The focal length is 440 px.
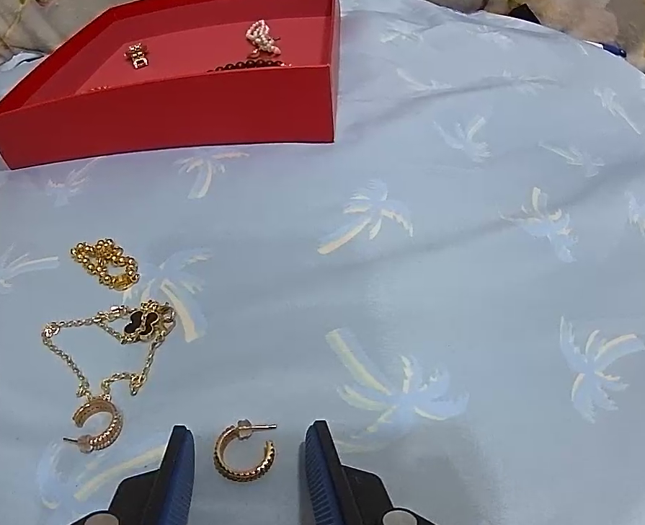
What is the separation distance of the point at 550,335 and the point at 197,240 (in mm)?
153

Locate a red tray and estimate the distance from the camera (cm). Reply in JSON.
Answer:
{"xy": [177, 123], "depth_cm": 24.9}

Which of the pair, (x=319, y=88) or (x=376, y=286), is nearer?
(x=376, y=286)

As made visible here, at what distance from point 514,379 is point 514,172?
142mm

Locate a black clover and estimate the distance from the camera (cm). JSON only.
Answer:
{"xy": [134, 329], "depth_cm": 15.6}

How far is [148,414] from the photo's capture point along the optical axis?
13.0cm

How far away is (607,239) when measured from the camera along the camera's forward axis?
19.6cm

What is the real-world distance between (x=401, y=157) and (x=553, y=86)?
181mm

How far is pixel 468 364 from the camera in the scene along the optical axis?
0.145m

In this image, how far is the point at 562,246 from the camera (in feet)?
0.622

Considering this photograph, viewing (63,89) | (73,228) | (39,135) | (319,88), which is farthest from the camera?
(63,89)

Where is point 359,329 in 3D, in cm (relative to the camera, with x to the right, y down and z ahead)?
(1.3, 2.3, 15.6)

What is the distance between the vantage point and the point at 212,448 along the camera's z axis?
0.400 ft

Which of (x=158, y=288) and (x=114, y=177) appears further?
(x=114, y=177)

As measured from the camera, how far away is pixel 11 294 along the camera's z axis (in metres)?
0.172

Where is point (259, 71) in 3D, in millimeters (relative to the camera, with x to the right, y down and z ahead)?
(-30, -102, 221)

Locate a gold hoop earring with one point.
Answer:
(99,422)

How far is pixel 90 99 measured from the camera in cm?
23.2

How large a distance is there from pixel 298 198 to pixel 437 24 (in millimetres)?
282

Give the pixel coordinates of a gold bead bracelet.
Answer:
[105, 264]

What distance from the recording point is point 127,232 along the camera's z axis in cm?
20.2
